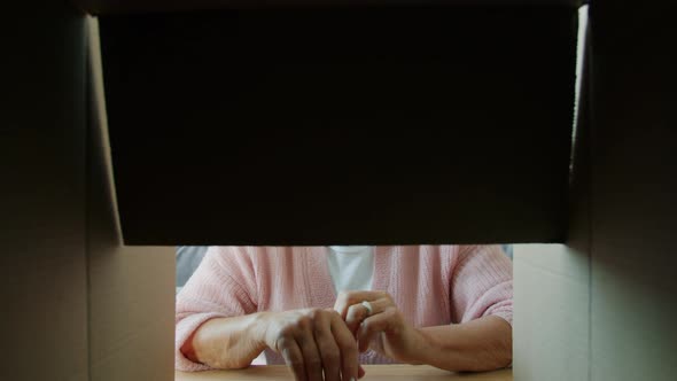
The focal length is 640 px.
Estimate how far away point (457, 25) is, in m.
0.475
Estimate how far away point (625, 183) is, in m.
0.447
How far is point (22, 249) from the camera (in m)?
0.424
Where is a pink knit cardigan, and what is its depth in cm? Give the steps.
Position in the image: (311, 287)
Endpoints: (178, 296), (511, 278)
Apparent size = √((511 - 178)² + (296 - 278)²) = 333 px
Real size ≈ 56.0 cm
Depth = focal length · real size / apparent size = 640 · 56.0 / 333 = 107.6 cm
